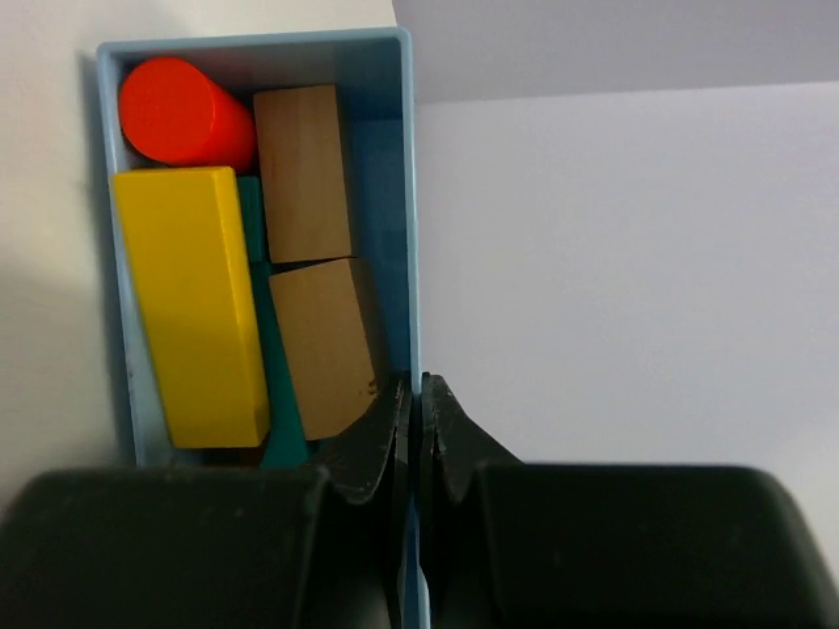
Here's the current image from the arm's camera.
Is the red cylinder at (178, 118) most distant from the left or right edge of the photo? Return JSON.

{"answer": "right"}

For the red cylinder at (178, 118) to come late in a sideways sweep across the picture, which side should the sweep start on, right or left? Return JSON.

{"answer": "right"}

